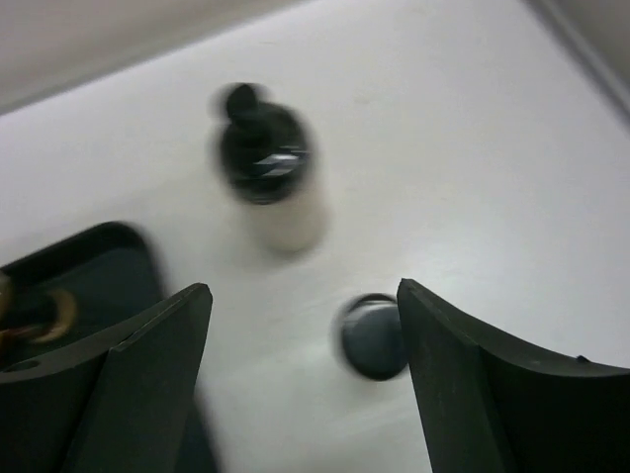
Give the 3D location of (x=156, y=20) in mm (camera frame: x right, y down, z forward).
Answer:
(-156, -213, 382)

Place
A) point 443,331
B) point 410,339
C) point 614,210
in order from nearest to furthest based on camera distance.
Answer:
point 443,331, point 410,339, point 614,210

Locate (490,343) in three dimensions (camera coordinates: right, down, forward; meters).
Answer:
(0.038, 0.023, 0.084)

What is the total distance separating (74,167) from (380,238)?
0.950ft

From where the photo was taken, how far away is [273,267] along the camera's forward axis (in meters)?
0.310

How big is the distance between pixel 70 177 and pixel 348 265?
0.885ft

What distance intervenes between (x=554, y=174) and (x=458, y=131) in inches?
3.33

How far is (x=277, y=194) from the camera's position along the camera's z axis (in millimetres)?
223

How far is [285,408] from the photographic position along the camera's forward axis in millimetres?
273

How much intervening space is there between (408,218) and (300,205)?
0.109 m

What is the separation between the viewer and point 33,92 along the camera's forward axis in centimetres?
40.0

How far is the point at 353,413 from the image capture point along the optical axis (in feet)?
0.879

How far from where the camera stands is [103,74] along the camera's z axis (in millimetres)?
399

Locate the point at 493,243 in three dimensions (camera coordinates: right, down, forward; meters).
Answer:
(0.137, 0.006, 0.299)

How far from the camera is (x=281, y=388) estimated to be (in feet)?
0.912

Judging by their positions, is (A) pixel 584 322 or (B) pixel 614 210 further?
(B) pixel 614 210

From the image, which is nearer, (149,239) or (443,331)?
(443,331)

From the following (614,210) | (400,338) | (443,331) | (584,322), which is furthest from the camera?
(614,210)

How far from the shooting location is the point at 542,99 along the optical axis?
13.32 inches

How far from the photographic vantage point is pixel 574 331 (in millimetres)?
271

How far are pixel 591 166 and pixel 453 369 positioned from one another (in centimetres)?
30.7

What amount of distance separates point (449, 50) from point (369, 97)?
0.092 meters
